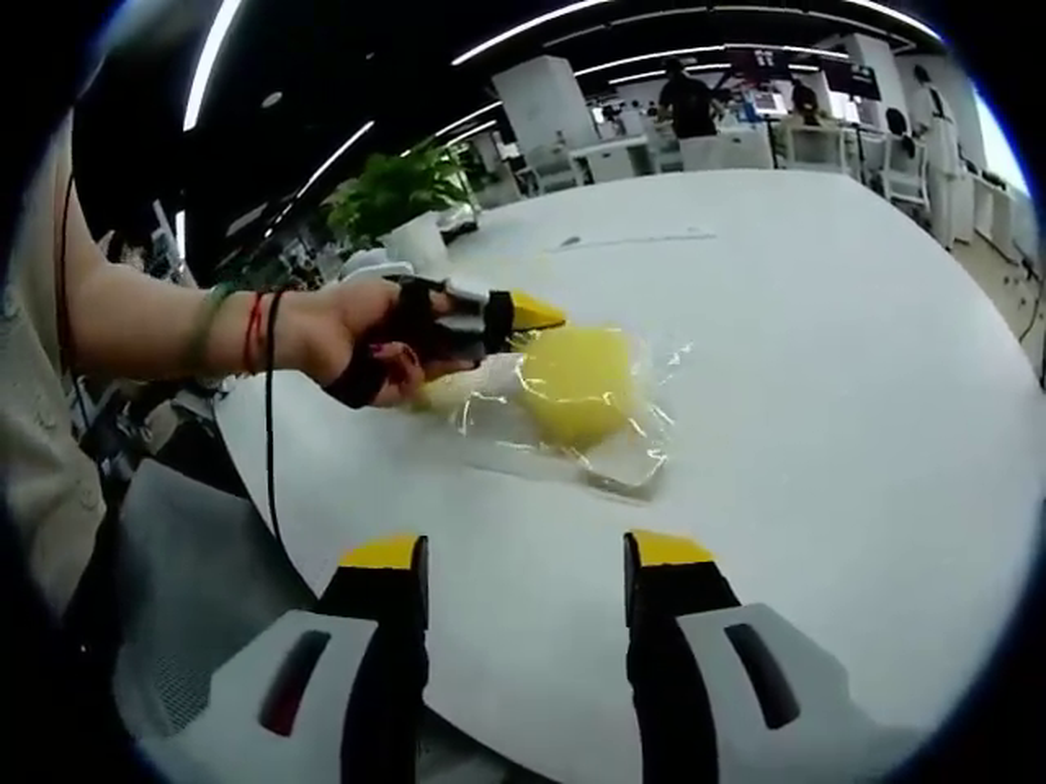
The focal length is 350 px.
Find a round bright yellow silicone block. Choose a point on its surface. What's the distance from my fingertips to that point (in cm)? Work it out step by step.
Where the fingertips would meet: pixel (553, 527), depth ≈ 12.8 cm
Round bright yellow silicone block: pixel (576, 368), depth ≈ 23.0 cm
Forward = object depth - fingertip depth = 23.0 - 12.8 = 10.2 cm
Right of the fingertips ≈ 2.3 cm
Down from the fingertips ≈ -6.8 cm
Distance = √(forward² + right² + down²) = √(10.2² + 2.3² + (-6.8)²) = 12.5 cm
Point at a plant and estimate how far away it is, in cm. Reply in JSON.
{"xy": [397, 188], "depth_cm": 67.9}
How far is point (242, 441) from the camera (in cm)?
48.6
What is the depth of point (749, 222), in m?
0.406
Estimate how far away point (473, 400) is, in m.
0.313
